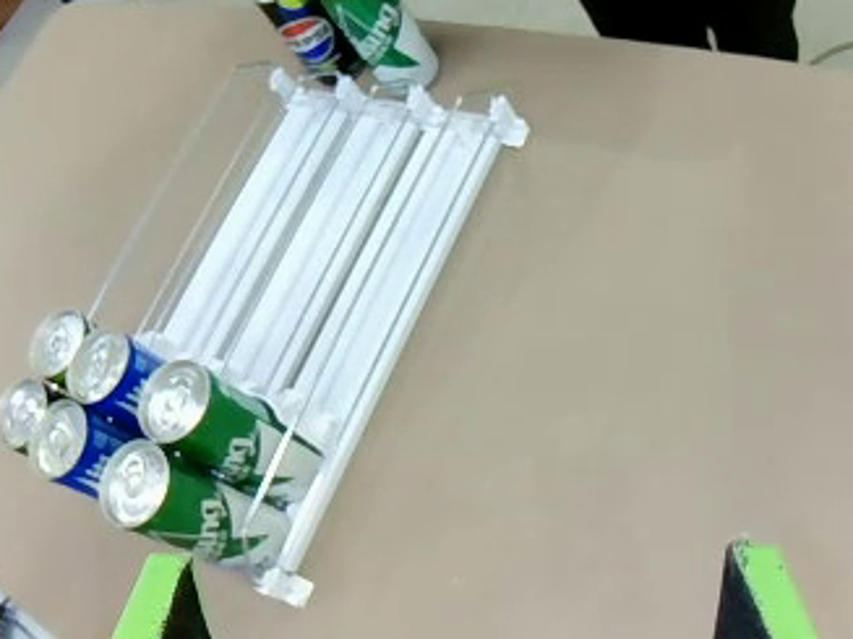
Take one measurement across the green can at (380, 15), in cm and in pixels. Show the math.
Actual span ≈ 4.7 cm
Edge pixels: (348, 38), (400, 3)
Span in the image = sqrt((400 - 348)^2 + (38 - 3)^2) = 63 px
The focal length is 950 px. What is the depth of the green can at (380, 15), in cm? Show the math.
Depth = focal length * actual span / span in the image = 950 * 4.7 / 63 = 70.9 cm
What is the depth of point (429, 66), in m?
0.747
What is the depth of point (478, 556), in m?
0.565
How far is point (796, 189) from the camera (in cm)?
59.8
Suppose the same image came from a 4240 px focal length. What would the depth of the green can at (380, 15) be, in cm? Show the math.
Depth = focal length * actual span / span in the image = 4240 * 4.7 / 63 = 316.3 cm
